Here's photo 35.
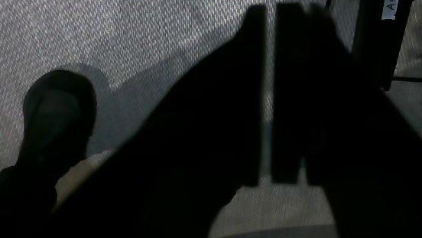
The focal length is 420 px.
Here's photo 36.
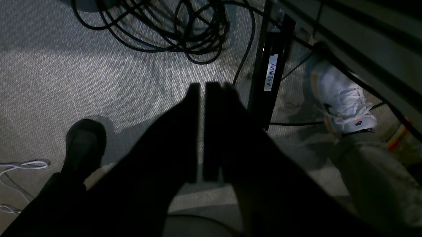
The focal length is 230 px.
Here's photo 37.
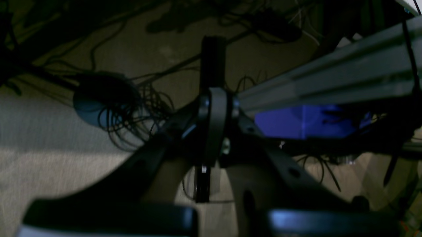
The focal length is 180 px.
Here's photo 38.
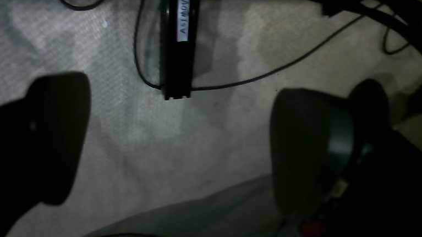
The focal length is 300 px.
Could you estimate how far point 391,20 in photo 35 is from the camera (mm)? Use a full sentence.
Relative to the camera, point 391,20 in photo 35 sits at a depth of 600 millimeters.

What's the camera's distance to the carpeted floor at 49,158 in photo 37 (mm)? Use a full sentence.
Seen from the camera, the carpeted floor at 49,158 in photo 37 lies at a depth of 741 millimeters.

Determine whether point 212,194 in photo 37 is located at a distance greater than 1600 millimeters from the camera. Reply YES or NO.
NO

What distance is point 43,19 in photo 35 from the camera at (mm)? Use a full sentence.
From where the picture was taken, point 43,19 in photo 35 is about 785 millimeters away.

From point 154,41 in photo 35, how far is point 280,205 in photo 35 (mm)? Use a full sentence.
The distance from point 154,41 in photo 35 to point 280,205 in photo 35 is 572 millimeters.

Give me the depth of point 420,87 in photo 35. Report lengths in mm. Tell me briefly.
Point 420,87 in photo 35 is at a depth of 750 millimeters.

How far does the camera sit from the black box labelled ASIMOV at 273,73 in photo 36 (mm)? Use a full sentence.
By my estimate, the black box labelled ASIMOV at 273,73 in photo 36 is 623 millimeters from the camera.

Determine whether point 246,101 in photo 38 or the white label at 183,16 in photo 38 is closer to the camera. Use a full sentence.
Between point 246,101 in photo 38 and the white label at 183,16 in photo 38, the one that comes first in depth is the white label at 183,16 in photo 38.

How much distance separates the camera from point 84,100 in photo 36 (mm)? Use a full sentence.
The estimated depth of point 84,100 in photo 36 from the camera is 755 millimeters.

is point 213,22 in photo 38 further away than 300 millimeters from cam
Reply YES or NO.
YES

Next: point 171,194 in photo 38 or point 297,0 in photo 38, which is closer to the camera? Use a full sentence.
Between point 171,194 in photo 38 and point 297,0 in photo 38, the one closer to the camera is point 297,0 in photo 38.

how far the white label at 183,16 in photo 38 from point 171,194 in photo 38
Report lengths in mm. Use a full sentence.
The Euclidean distance from the white label at 183,16 in photo 38 to point 171,194 in photo 38 measures 680 millimeters.

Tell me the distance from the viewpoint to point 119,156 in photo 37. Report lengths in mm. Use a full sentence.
The range from the camera to point 119,156 in photo 37 is 806 millimeters.

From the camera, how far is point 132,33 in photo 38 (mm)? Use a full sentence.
The estimated depth of point 132,33 in photo 38 from the camera is 655 millimeters.

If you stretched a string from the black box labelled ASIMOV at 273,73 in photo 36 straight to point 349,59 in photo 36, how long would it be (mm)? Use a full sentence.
The distance from the black box labelled ASIMOV at 273,73 in photo 36 to point 349,59 in photo 36 is 383 millimeters.

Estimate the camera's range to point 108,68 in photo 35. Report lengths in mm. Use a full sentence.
By my estimate, point 108,68 in photo 35 is 832 millimeters from the camera.

